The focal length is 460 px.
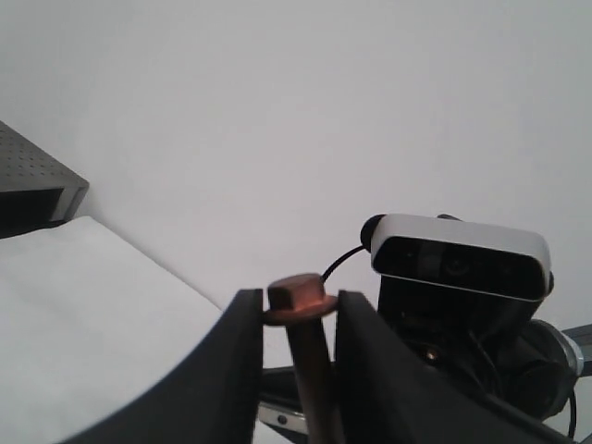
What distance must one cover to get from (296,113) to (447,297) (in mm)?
574

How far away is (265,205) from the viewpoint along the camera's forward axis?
77.4 centimetres

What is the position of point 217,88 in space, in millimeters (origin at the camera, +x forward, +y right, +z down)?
(767, -132, -191)

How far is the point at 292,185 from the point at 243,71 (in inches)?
8.01

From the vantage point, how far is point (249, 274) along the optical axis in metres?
0.798

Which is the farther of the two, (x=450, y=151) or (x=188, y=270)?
(x=188, y=270)

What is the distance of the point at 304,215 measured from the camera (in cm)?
76.2

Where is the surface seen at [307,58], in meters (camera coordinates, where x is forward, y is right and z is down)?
(0.726, 0.017, -0.228)

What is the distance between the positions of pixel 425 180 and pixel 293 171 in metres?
0.211

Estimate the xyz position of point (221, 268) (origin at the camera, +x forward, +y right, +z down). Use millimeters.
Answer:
(807, -133, 118)

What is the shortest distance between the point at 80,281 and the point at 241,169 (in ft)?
0.978

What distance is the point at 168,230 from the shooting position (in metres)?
0.821

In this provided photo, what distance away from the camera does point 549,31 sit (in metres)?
0.643

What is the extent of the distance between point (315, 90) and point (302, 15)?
0.118 meters

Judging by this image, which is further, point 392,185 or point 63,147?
point 63,147

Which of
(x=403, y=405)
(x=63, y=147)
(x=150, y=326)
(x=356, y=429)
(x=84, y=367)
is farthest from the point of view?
(x=63, y=147)

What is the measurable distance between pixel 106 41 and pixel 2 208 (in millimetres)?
332

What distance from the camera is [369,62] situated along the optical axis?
0.705m

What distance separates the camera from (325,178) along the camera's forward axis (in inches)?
29.29

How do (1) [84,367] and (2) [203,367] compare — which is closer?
(2) [203,367]

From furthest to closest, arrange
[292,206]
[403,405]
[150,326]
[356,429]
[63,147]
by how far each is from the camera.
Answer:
1. [63,147]
2. [292,206]
3. [150,326]
4. [356,429]
5. [403,405]

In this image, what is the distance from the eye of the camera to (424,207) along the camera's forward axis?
714 millimetres

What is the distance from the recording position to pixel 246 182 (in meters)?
0.777
